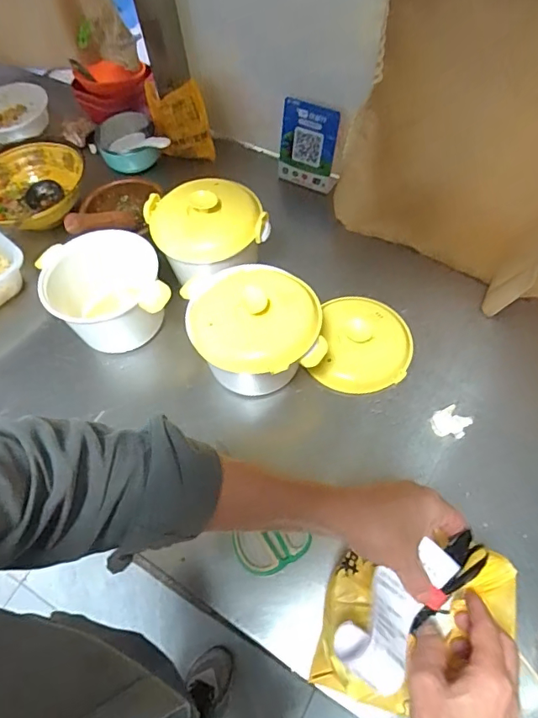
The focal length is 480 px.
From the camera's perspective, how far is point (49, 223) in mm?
853

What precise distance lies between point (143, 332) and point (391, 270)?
0.46m

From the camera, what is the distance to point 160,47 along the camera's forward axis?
1044mm

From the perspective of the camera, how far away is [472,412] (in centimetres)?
69.8

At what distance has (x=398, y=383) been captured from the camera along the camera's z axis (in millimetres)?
720

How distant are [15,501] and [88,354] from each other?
0.51 meters

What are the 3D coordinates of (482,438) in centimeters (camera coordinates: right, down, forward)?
(30.4, 11.3, 68.6)

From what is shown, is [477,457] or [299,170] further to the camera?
[299,170]

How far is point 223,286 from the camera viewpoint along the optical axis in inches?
25.54

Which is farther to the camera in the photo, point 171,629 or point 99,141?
point 171,629

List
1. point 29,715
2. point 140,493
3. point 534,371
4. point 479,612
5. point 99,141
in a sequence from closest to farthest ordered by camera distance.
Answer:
point 29,715, point 140,493, point 479,612, point 534,371, point 99,141

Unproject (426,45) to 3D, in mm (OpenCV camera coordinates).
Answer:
(204, -406, 623)

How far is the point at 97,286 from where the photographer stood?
700mm

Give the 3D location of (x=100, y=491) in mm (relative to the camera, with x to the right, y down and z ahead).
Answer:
(-117, 92, 330)

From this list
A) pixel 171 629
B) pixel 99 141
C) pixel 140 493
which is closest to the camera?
pixel 140 493

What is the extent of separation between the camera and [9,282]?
0.82 m

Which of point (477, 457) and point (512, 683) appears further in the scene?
point (477, 457)

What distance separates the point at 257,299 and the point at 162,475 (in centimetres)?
31.5

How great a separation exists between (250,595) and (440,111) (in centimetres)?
70.4

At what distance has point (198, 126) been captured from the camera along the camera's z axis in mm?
953

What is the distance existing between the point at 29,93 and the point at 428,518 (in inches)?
50.89

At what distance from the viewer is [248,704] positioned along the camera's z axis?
45.42 inches

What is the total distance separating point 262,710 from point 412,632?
3.038 ft
